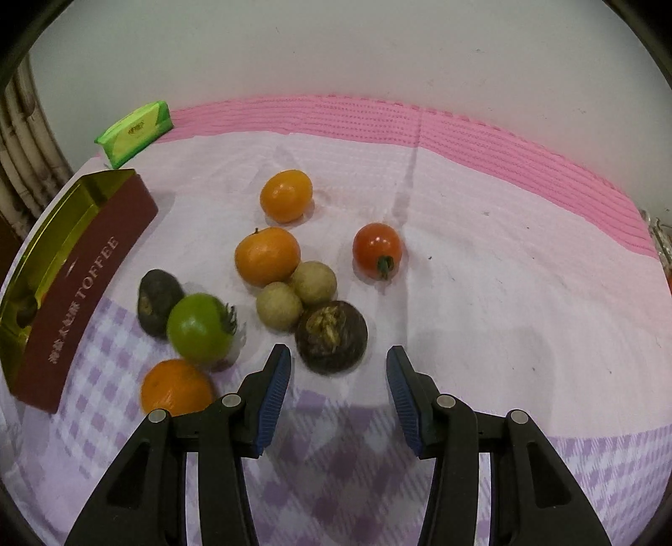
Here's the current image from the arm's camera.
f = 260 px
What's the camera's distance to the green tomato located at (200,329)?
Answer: approx. 11.1 cm
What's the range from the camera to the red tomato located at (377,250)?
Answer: approx. 13.9 cm
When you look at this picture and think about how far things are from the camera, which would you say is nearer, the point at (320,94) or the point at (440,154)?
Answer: the point at (440,154)
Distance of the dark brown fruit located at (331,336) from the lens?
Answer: approx. 11.7 cm
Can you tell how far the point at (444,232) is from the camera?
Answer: approx. 17.3 cm
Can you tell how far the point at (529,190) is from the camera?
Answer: approx. 21.4 cm
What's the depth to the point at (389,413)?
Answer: approx. 11.5 cm
